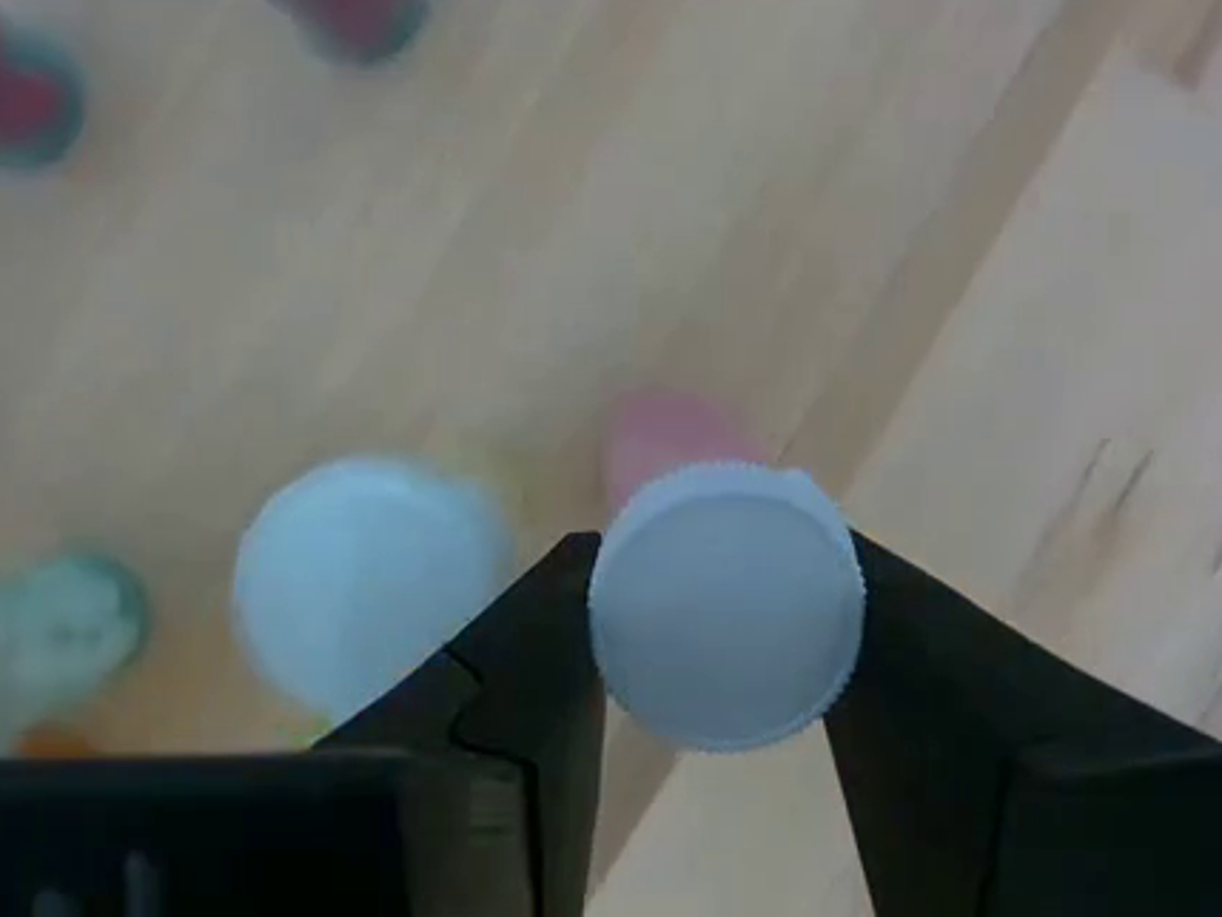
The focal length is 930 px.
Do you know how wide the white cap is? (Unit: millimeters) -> Around 25 millimeters.
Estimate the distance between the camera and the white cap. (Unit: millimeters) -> Around 83 millimeters.
